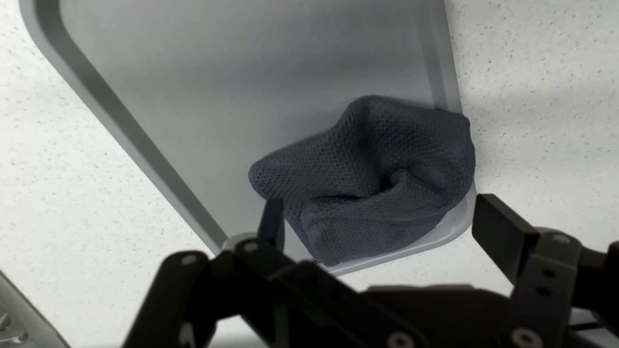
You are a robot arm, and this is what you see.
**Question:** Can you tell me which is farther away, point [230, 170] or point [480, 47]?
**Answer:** point [230, 170]

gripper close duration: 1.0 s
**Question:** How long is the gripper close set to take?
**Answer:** The gripper close takes 1.0 s.

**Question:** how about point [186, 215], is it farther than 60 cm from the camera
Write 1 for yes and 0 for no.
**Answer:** 0

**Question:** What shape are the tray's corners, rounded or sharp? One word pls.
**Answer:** Rounded

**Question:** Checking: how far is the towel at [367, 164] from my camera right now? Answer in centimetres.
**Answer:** 34.0

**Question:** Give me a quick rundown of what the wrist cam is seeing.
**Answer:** A crumpled dark cloth with a waffle-like texture sits near one end of a grey tray. The tray rests on a pale speckled surface, and the black gripper fingers are visible along the bottom of the view.

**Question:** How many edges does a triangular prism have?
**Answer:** Nine edges

